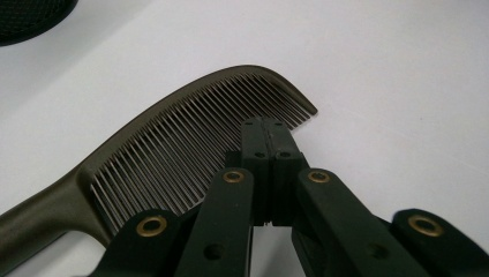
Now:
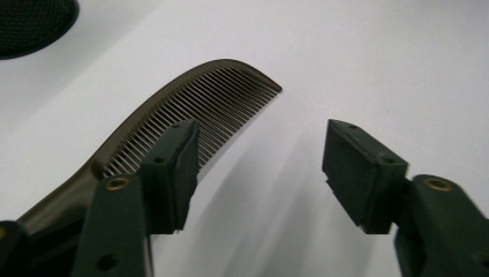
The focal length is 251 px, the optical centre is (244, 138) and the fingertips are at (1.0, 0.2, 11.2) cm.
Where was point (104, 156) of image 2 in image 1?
[95, 163]
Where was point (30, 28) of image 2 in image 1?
[23, 13]
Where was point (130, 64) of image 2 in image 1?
[129, 55]
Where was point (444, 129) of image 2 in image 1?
out of view
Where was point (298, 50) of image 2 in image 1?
[316, 44]
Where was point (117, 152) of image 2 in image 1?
[110, 161]
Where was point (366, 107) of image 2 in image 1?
[395, 113]
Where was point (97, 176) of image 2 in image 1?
[82, 187]
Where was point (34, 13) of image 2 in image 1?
out of view
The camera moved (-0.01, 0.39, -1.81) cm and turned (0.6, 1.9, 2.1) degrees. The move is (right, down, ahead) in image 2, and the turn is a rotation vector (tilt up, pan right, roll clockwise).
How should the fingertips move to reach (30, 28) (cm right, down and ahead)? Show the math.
In image 1: (23, 13)
Lens distortion: small
Corrected for the turn = (23, 13) rotated by (-0.6, -1.9, -2.1) degrees = (4, 21)
Disparity in x = 4 − 30 = -26 px
Pixels from centre = 4 − 244 = -240 px
Depth = (focal length × move right − pixels from centre × move ahead) / disparity = (251 × (-0.01) − (-240) × (-1.81)) / (-26) = (-2.51 − 434.4) / (-26) = -436.91 / (-26) = 16.8 cm
Right of the camera ≈ -14.5 cm
Down from the camera ≈ -7.5 cm
From the fingertips = (right, down, depth) − fingertips = (-14.5, -7.5, 16.8) − (1.0, 0.2, 11.2) = (-15.5, -7.7, 5.6) cm
Between the fingers? no
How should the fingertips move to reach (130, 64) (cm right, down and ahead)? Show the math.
In image 1: (129, 55)
Lens distortion: small
Corrected for the turn = (129, 55) rotated by (-0.6, -1.9, -2.1) degrees = (116, 61)
Disparity in x = 116 − 130 = -14 px
Pixels from centre = 116 − 244 = -128 px
Depth = (focal length × move right − pixels from centre × move ahead) / disparity = (251 × (-0.01) − (-128) × (-1.81)) / (-14) = (-2.51 − 231.68) / (-14) = -234.19 / (-14) = 16.7 cm
Right of the camera = (x − centre x) × depth / focal length = (130 − 244) × 16.7 / 251 = -7.6 cm
Down from the camera = (y − centre y) × depth / focal length = (64 − 138) × 16.7 / 251 = -4.9 cm
From the fingertips = (right, down, depth) − fingertips = (-7.6, -4.9, 16.7) − (1.0, 0.2, 11.2) = (-8.6, -5.1, 5.5) cm
Between the fingers? no
